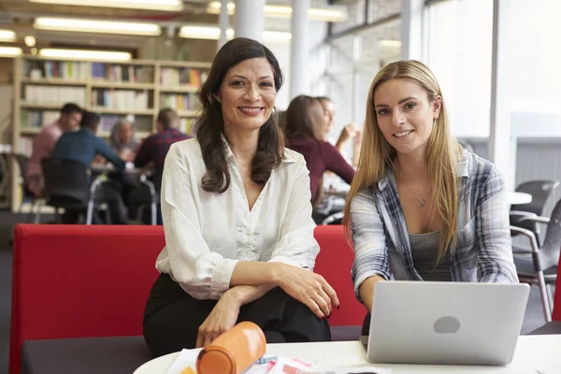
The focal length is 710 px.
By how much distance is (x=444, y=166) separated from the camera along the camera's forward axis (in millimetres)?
1996

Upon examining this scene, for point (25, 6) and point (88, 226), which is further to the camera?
point (25, 6)

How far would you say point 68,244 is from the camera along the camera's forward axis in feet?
7.70

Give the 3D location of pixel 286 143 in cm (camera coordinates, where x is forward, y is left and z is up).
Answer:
(243, -2, 15)

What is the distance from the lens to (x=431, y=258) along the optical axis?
202 cm

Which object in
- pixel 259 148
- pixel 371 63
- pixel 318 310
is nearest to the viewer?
pixel 318 310

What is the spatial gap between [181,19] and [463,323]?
10.9 meters

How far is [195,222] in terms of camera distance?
2.03 meters

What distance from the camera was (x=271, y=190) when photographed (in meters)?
2.14

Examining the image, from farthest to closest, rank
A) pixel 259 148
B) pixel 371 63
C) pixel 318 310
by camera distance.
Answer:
1. pixel 371 63
2. pixel 259 148
3. pixel 318 310

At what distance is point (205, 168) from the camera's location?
6.93 feet

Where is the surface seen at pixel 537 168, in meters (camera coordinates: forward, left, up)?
(5.79, -2.08, 0.15)

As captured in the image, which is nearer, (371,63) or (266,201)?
(266,201)

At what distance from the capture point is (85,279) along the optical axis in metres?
2.37

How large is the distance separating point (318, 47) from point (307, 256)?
8.93 m

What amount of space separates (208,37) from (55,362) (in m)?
9.59

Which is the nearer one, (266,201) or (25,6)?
(266,201)

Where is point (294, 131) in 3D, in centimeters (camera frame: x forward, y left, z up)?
(437, -9, 34)

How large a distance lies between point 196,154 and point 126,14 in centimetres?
1003

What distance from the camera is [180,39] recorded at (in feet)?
38.8

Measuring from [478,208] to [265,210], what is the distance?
0.62 m

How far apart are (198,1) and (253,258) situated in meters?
7.98

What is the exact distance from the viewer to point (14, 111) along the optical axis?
10.1 meters
